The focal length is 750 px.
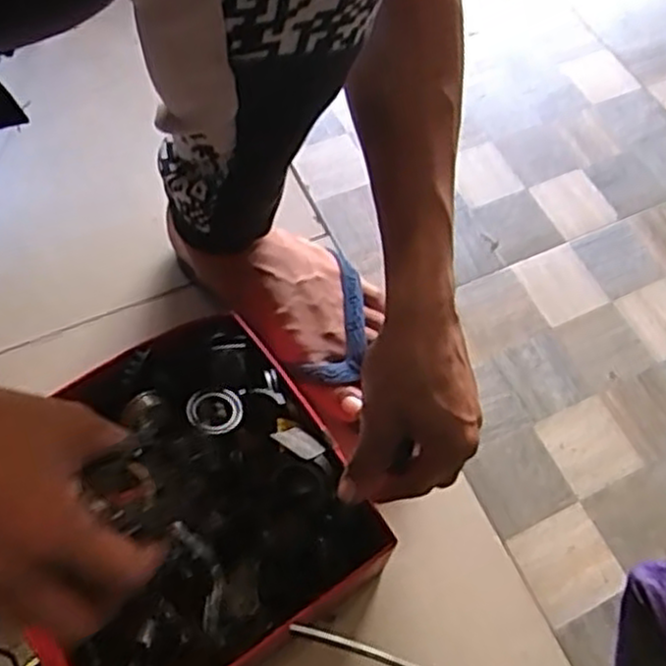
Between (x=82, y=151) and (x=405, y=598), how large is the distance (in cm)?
50.0

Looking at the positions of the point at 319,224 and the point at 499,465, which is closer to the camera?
the point at 499,465

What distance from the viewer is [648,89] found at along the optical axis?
0.79 meters

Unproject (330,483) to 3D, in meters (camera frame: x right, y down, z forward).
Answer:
(-0.001, 0.094, 0.493)

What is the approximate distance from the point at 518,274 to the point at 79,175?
426 mm

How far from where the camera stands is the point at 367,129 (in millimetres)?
454

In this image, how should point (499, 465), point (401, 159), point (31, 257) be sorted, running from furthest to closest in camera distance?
point (31, 257) → point (499, 465) → point (401, 159)

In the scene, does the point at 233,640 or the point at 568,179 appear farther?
the point at 568,179

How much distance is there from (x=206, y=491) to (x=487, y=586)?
0.21m

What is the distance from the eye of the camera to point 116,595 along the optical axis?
0.37 metres

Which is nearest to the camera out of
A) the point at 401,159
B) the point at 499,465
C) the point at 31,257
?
the point at 401,159

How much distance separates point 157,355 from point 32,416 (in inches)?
6.66

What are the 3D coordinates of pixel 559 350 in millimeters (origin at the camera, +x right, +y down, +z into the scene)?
(195, 13, 646)

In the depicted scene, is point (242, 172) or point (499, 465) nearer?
point (242, 172)

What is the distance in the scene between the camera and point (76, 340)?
24.96 inches

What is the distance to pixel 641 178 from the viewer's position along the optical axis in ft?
2.40

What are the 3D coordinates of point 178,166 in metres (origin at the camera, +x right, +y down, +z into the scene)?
(-0.107, -0.116, 0.512)

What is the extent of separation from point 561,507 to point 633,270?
23.8 cm

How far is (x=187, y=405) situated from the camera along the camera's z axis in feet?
1.68

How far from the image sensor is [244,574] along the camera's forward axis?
1.592 feet

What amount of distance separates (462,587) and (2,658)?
1.016 feet

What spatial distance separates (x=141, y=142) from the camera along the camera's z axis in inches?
28.73

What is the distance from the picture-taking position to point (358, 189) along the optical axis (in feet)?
2.28
